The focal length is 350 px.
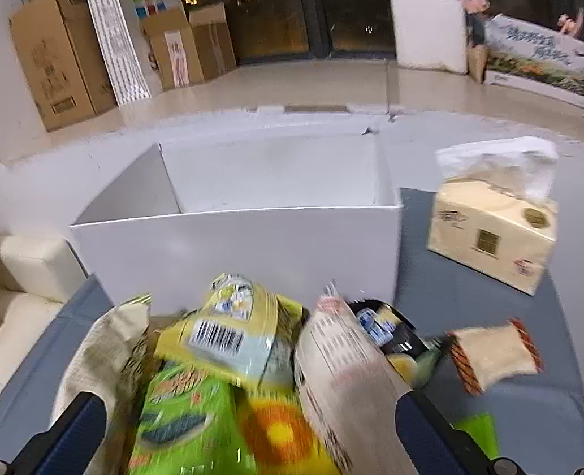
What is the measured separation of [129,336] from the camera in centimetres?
24.8

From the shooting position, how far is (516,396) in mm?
218

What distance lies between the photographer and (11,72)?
25.32 inches

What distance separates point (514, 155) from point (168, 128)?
0.48m

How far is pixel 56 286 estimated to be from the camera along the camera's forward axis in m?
0.74

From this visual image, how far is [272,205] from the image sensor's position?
47.4 centimetres

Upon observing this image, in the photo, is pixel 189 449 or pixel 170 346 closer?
pixel 189 449

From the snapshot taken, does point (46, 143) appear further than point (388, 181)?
Yes

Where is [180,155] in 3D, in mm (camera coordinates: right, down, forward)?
(-147, -114, 447)

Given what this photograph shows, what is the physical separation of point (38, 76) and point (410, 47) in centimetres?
92.3

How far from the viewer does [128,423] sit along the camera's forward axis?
0.21m

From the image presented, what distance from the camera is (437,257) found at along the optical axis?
0.36m

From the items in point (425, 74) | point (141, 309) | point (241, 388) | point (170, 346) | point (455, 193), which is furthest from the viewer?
point (425, 74)

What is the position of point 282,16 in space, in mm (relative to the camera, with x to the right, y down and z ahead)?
(-4, -642, 859)

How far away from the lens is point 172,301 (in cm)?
31.3

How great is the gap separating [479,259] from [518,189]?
0.280 feet

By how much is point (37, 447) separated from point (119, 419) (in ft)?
0.55

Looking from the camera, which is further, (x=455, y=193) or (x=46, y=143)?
(x=46, y=143)

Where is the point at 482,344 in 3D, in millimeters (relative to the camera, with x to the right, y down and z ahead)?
(161, 80, 248)

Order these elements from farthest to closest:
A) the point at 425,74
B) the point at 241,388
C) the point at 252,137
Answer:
the point at 425,74, the point at 252,137, the point at 241,388

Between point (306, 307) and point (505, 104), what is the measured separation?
1.523 ft

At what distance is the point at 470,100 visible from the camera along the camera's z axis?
1.504ft

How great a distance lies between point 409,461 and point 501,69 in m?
0.74
